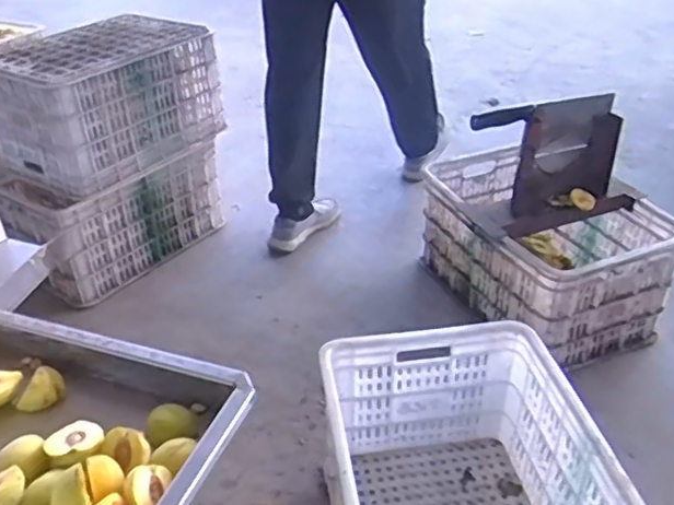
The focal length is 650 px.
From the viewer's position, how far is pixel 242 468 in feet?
3.840

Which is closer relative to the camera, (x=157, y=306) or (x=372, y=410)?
(x=372, y=410)

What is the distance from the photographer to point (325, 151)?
6.765 ft

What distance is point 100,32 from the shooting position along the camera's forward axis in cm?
160.7

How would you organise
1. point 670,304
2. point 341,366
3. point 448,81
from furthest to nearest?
point 448,81
point 670,304
point 341,366

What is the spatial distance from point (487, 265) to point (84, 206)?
0.887 m

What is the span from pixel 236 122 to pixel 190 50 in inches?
39.29

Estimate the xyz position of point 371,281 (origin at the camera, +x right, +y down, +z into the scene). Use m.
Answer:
(0.084, 0.071, 1.602)

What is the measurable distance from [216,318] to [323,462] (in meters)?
0.444

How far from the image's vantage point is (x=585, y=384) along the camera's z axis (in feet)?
4.260

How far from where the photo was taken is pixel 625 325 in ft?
4.356

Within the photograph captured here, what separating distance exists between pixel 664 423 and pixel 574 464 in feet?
1.399

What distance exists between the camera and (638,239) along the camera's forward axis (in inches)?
54.22

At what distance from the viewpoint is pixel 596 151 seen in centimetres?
126.9

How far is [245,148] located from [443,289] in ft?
3.366

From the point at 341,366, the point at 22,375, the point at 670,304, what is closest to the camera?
the point at 22,375

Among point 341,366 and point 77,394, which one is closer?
point 77,394

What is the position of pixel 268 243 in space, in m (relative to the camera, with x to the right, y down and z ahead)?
(-0.174, -0.024, 1.662)

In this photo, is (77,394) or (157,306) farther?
(157,306)

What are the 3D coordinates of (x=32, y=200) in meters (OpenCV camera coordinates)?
(-0.731, -0.125, 1.555)

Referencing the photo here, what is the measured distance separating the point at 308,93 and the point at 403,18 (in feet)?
1.002

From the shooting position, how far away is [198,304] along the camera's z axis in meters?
1.516

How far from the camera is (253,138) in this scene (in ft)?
7.532
